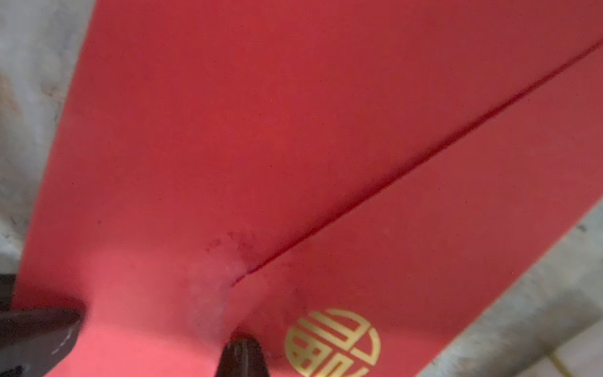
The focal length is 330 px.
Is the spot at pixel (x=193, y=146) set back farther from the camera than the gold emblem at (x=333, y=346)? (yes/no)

No

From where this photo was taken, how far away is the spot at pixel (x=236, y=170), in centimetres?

Roughly 7.5 centimetres

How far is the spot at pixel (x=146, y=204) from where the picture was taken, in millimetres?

Roughly 77 millimetres

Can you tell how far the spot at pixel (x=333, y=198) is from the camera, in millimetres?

Roughly 80 millimetres

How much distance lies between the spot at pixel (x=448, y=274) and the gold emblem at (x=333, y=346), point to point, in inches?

Roughly 1.4 inches

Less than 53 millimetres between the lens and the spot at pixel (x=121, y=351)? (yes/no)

No

